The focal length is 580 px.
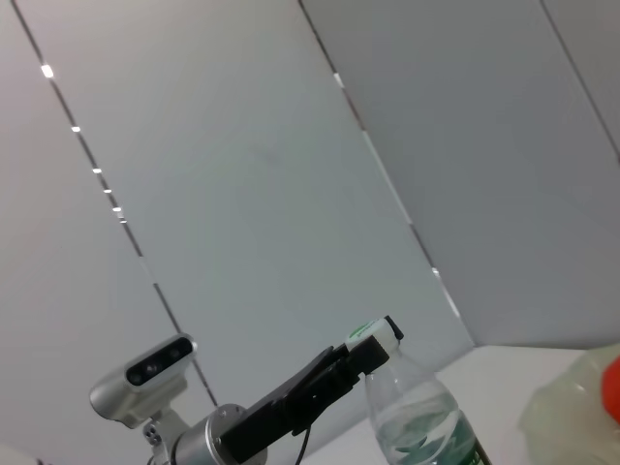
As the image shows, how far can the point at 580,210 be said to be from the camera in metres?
0.66

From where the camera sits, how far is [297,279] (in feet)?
2.94

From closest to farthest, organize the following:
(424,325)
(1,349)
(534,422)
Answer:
(534,422) → (1,349) → (424,325)

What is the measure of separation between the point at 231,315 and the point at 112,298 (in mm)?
165

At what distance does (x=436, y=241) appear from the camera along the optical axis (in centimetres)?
92.5

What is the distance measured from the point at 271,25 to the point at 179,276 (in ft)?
1.37

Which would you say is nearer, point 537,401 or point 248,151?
point 537,401

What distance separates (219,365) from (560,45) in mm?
596

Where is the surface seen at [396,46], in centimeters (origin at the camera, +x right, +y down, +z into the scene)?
(10.8, -25.3, 79.9)

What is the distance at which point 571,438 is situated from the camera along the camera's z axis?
0.50 metres

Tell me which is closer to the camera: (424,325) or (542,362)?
(542,362)

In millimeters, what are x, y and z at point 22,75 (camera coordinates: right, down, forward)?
(-405, -219, 817)

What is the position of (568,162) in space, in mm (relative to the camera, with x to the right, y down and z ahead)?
(275, -78, 648)

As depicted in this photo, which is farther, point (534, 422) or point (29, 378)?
point (29, 378)

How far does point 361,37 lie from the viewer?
2.803 ft

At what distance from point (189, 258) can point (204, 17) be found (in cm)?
36.7

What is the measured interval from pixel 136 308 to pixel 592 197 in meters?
0.60

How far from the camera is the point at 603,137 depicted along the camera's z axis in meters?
0.60

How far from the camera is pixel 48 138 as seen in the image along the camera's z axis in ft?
2.68

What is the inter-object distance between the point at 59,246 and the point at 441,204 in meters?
0.54

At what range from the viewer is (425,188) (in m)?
0.89

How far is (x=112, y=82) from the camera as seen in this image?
0.85m

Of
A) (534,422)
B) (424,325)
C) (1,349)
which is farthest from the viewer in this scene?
(424,325)
